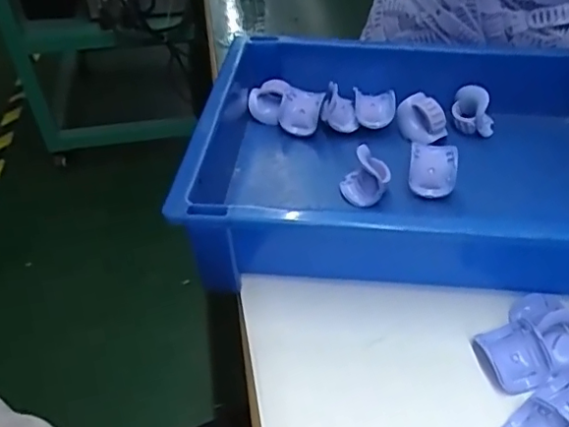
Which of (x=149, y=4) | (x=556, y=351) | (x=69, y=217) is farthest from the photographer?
(x=69, y=217)

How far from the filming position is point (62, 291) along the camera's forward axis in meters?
1.41

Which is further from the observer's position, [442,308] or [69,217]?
[69,217]

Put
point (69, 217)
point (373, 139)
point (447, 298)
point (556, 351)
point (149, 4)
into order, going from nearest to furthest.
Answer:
point (556, 351), point (447, 298), point (373, 139), point (149, 4), point (69, 217)

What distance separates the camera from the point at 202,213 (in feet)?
1.02

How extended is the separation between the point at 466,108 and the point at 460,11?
0.08m

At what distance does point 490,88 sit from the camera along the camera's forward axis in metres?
0.45

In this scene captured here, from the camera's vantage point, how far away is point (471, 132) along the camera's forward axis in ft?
1.41

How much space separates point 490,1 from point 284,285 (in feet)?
0.90

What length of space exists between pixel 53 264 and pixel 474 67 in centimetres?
124.9

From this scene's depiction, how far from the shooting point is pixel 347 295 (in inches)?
13.46

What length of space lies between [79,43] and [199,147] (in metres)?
1.24

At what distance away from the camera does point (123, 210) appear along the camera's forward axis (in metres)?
1.47

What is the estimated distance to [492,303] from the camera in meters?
0.33

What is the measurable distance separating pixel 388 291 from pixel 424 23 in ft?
0.83

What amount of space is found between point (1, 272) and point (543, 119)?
51.89 inches

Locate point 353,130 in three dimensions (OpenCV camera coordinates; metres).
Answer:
(0.053, -0.064, 0.435)

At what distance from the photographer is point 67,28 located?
1408 millimetres

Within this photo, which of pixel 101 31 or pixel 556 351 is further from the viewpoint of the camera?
pixel 101 31

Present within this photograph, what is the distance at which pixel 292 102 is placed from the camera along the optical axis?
43.6 cm

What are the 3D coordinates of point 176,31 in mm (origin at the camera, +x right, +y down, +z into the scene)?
(-265, -445, 1404)

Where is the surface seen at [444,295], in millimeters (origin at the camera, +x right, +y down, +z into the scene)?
(97, 50, 337)

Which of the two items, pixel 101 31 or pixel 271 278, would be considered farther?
pixel 101 31
